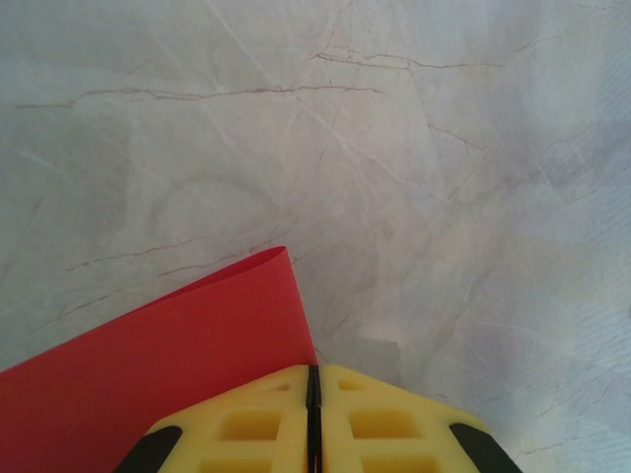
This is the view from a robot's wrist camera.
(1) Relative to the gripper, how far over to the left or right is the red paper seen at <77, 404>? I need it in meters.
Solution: Just about 0.040 meters to the left.
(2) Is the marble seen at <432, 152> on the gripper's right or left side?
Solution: From what I can see, right.
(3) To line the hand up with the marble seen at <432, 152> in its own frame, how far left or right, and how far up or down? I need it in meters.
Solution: It's 0.033 meters to the right and 0.047 meters up in the gripper's frame.
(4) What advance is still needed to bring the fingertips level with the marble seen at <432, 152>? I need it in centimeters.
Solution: 3.9 centimeters from the fingertips.
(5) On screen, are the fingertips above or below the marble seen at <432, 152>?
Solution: The fingertips appear below the marble seen at <432, 152> in the image.
